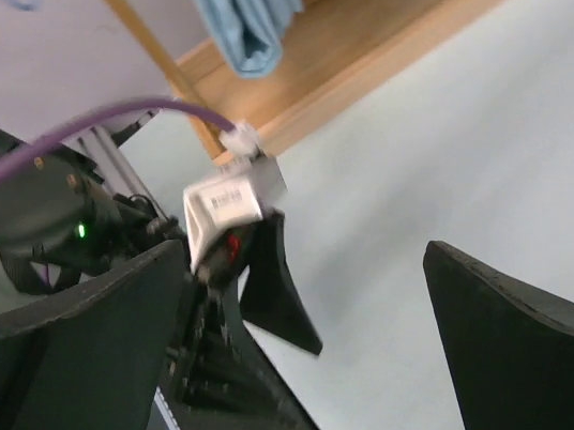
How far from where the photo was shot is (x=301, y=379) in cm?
44.9

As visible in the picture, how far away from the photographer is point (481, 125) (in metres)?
0.502

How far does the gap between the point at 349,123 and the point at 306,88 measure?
98mm

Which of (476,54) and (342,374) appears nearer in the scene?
(342,374)

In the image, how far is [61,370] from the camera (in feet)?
0.262

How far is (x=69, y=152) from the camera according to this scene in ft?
1.071

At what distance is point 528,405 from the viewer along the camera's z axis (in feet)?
0.264

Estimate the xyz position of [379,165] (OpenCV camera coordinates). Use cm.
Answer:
(11.8, -6.3, 52.7)

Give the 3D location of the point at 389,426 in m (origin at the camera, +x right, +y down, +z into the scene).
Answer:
(0.099, 0.204, 0.403)

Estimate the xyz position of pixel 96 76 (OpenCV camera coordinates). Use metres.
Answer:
(-0.314, -0.229, 0.696)

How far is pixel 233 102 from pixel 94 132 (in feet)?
0.882

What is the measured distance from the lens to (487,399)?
3.91 inches

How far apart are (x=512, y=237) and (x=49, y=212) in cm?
42.2

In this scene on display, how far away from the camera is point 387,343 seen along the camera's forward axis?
43.5 centimetres

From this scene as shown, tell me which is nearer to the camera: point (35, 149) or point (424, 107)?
point (35, 149)

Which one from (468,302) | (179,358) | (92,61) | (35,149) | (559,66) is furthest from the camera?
(92,61)

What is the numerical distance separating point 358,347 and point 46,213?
327mm

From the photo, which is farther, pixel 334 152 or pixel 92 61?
pixel 92 61

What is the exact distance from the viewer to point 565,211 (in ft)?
1.401

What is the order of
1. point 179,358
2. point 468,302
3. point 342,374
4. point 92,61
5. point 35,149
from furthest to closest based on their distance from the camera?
point 92,61, point 342,374, point 179,358, point 35,149, point 468,302

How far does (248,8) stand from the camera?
38.6 cm

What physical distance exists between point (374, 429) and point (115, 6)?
1.636ft

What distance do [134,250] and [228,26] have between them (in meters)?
0.232
